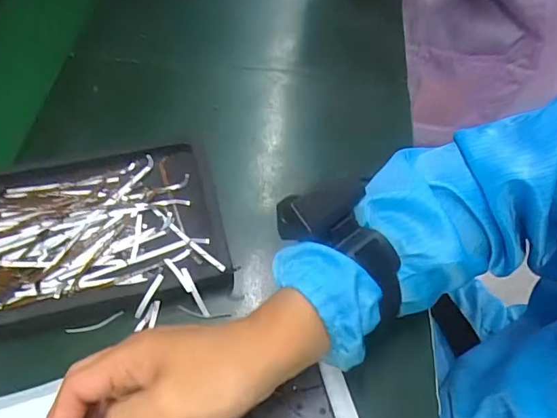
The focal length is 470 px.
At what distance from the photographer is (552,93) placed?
0.922 m

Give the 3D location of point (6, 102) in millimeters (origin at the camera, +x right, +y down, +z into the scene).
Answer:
(-751, -292, 1355)

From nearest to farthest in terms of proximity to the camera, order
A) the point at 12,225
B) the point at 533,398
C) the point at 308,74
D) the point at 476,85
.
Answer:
the point at 533,398
the point at 12,225
the point at 308,74
the point at 476,85

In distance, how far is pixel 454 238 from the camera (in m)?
0.319

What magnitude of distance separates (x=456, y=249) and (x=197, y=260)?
0.669 ft

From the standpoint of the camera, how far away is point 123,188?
0.425 meters

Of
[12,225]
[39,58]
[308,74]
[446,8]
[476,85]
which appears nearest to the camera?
[12,225]

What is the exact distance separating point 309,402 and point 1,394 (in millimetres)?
222

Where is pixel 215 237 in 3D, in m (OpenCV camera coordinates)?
(-0.054, 0.026, 0.413)

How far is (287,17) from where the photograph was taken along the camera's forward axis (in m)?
0.786

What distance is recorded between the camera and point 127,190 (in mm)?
423

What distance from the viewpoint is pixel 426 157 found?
14.63 inches

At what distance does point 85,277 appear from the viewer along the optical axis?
14.97 inches

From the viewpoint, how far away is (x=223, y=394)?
0.261 m

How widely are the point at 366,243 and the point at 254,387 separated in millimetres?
119

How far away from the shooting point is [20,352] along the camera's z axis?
0.364 meters

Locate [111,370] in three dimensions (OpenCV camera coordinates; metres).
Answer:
(-0.095, 0.093, 0.272)

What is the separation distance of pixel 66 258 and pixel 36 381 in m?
0.095

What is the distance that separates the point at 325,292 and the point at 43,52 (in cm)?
117.7

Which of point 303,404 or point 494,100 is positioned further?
point 494,100

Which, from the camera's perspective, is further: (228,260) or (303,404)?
(228,260)

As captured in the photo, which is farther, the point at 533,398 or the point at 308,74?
the point at 308,74

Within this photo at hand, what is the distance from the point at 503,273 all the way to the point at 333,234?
16.2 cm
